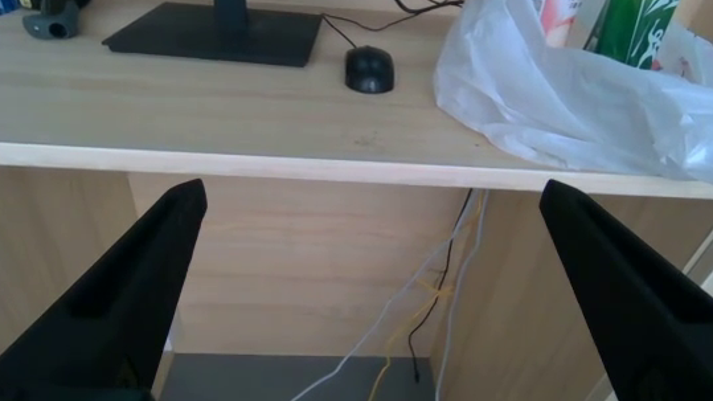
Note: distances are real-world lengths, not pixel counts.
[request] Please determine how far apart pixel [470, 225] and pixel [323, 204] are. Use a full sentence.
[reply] The distance from pixel [470, 225] to pixel [323, 204] is 31.5 cm.
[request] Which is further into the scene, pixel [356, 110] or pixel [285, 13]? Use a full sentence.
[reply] Between pixel [356, 110] and pixel [285, 13], the one lying at greater depth is pixel [285, 13].
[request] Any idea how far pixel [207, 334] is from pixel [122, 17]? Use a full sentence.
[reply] The real-world distance between pixel [207, 334] and pixel [122, 17] is approximately 88.6 cm.
